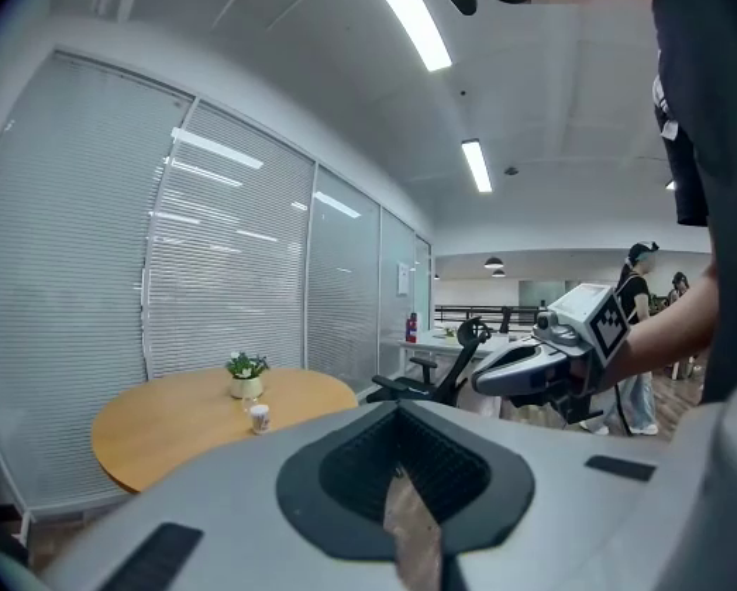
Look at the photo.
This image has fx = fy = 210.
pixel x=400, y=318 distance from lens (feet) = 9.9
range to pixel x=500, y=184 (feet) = 10.6
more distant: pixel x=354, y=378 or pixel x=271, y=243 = pixel x=354, y=378
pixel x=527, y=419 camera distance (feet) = 4.9
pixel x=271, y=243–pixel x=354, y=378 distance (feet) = 5.2
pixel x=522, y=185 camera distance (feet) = 10.3
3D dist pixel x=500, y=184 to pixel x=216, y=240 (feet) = 14.2
